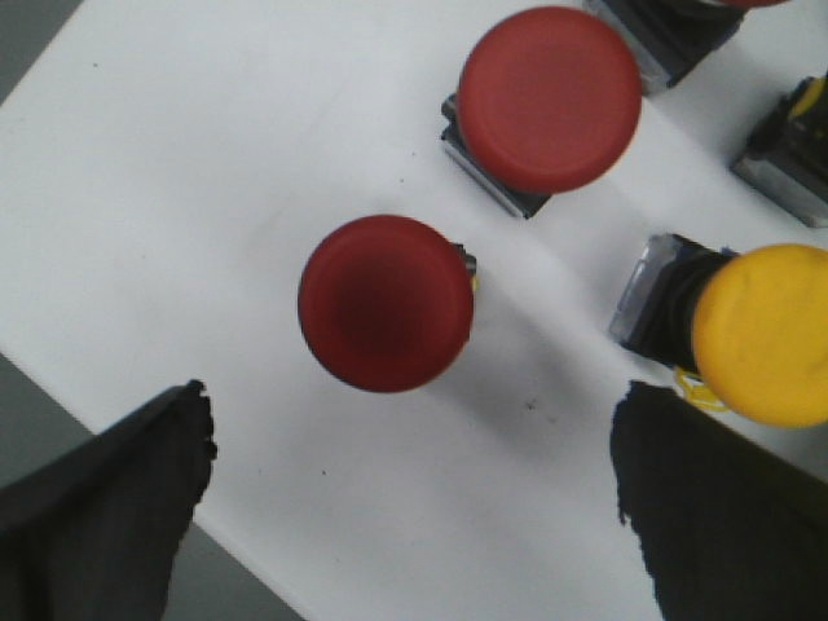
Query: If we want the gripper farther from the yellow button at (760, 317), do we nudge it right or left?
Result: left
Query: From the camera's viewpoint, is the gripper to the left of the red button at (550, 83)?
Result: yes
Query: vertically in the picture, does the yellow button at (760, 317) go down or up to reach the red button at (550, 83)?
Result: up
